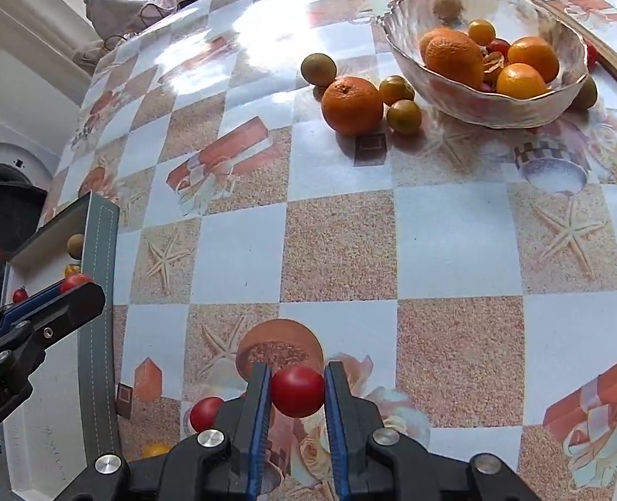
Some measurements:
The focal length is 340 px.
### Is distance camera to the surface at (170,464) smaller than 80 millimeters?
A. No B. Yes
B

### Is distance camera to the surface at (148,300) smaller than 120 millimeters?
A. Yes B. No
B

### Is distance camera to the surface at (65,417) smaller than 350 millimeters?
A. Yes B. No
A

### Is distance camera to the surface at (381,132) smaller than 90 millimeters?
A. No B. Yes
A

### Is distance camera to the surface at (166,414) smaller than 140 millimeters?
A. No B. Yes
A

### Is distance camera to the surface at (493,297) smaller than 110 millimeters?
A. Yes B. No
B

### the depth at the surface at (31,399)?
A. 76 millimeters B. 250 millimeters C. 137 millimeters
B

